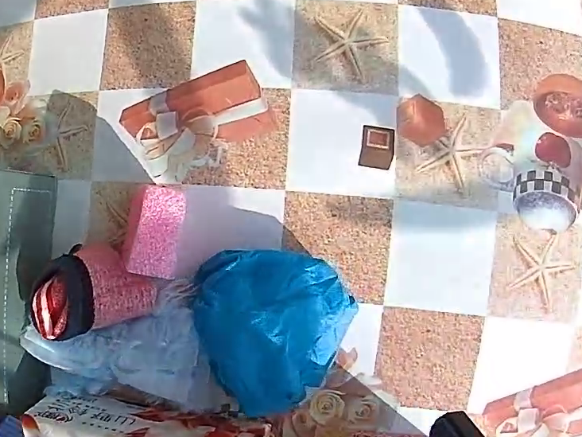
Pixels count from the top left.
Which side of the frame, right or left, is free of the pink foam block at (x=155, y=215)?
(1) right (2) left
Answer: (1) right
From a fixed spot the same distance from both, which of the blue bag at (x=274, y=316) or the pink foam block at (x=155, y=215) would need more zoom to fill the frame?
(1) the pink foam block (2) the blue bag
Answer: (1) the pink foam block
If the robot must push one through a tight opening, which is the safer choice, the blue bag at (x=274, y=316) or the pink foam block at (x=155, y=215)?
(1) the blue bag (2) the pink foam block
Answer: (2) the pink foam block
